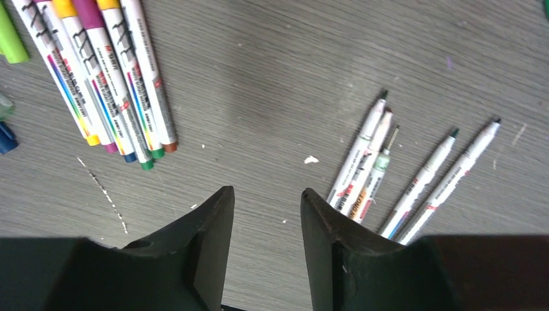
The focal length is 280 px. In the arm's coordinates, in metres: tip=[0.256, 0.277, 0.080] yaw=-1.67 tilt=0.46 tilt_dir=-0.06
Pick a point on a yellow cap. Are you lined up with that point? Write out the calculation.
Yellow cap: pixel (92, 139)
Where the gripper would land: (268, 146)
Offset right in the image ≈ -0.127 m
Offset up in the image ≈ 0.008 m
Image right, in the arm's axes = (cos(yaw), sin(yaw)) = (cos(-1.67), sin(-1.67)) = (-0.099, -0.995)
Image up, in the arm's axes = (-sin(yaw), cos(yaw)) = (0.995, -0.099)
Move = offset right × image right + offset up × image up = -0.127 × (-0.099, -0.995) + 0.008 × (0.995, -0.099) = (0.021, 0.126) m
Goal = tip + move = (0.256, 0.277) + (0.021, 0.126) = (0.277, 0.403) m
Distance to move = √(0.021² + 0.126²) = 0.128 m
Lined up (within 0.02 m)? 0.128 ≥ 0.02, so no
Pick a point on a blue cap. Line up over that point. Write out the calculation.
Blue cap: pixel (130, 158)
Where the gripper would land: (268, 146)
Offset right in the image ≈ -0.103 m
Offset up in the image ≈ -0.007 m
Image right, in the arm's axes = (cos(yaw), sin(yaw)) = (cos(-1.67), sin(-1.67)) = (-0.099, -0.995)
Image up, in the arm's axes = (-sin(yaw), cos(yaw)) = (0.995, -0.099)
Move = offset right × image right + offset up × image up = -0.103 × (-0.099, -0.995) + (-0.007) × (0.995, -0.099) = (0.003, 0.103) m
Goal = tip + move = (0.256, 0.277) + (0.003, 0.103) = (0.259, 0.380) m
Distance to move = √(0.003² + 0.103²) = 0.103 m
Lined up before the move (within 0.02 m)? 0.103 ≥ 0.02, so no
